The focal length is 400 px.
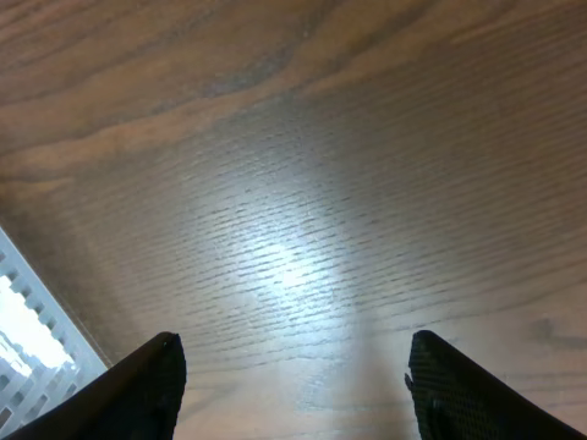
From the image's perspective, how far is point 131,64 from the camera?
199 millimetres

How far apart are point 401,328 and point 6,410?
23.4cm

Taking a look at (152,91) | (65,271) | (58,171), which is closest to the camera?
(152,91)

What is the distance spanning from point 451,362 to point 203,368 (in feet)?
0.821

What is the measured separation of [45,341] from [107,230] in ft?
0.274

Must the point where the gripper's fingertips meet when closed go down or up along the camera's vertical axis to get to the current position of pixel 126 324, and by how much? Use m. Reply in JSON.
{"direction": "down", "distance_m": 0.039}

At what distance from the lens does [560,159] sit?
8.13 inches

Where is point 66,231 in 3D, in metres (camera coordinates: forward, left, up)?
(0.247, 0.143, -0.007)

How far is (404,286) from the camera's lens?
248mm

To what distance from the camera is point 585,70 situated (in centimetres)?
18.7

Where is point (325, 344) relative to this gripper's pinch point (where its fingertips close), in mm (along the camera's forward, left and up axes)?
(178, -23, -51)

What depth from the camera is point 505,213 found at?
22.2cm

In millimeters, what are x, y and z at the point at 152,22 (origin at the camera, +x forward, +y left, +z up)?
(190, 68, 96)

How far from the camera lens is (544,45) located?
0.184 metres

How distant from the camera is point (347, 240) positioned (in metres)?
0.236

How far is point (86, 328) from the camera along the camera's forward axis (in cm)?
28.1

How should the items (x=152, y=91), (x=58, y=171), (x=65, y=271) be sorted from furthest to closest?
(x=65, y=271) → (x=58, y=171) → (x=152, y=91)

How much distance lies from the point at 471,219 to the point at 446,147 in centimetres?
4.6

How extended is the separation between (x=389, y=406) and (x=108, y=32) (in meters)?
0.301

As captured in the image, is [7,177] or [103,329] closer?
[7,177]

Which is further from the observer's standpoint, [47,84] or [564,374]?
[564,374]

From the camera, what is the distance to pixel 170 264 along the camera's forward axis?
252mm

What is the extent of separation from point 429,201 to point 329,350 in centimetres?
12.5

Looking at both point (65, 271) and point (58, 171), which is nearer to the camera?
point (58, 171)

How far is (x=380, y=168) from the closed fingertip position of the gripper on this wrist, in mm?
144

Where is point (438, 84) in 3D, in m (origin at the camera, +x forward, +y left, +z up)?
(0.194, -0.071, 0.066)

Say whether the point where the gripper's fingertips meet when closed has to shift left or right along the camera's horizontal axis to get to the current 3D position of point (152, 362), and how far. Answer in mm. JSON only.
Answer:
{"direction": "left", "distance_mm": 26}
